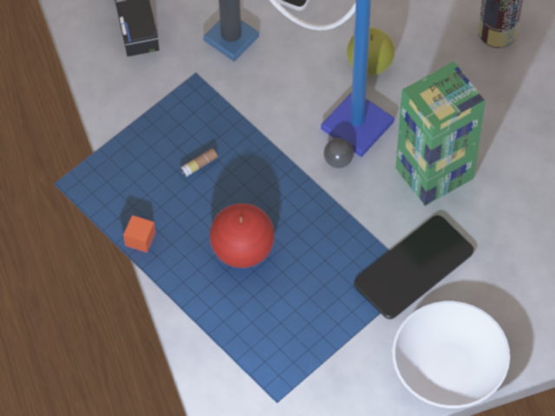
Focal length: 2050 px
The photo places the phone near (414, 267) at a depth of 8.5 ft.
The photo places the bowl near (451, 354) at a depth of 8.4 ft.
The photo places pixel (428, 159) at a depth of 8.4 ft.
The photo places the battery near (199, 162) at a depth of 8.8 ft.
The photo places the cube near (140, 233) at a depth of 8.5 ft.
